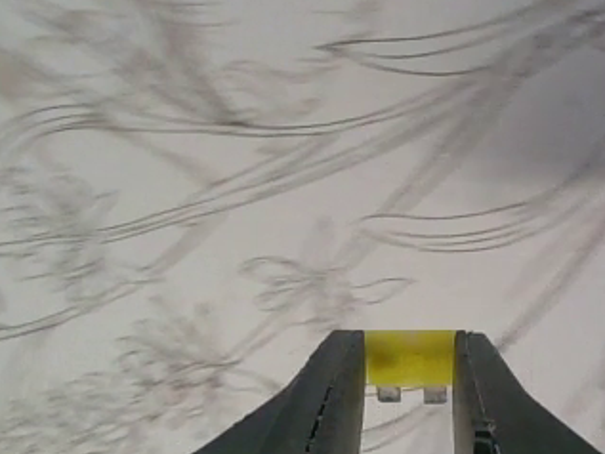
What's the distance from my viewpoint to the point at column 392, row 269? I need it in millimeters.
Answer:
195 millimeters
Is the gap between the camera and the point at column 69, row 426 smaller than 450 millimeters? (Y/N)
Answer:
Y
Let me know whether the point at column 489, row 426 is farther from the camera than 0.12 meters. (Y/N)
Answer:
N
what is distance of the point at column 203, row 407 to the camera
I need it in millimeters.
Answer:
236 millimeters
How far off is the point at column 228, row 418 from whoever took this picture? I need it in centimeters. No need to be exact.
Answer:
23 centimeters
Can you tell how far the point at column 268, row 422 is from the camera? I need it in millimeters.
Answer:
95 millimeters
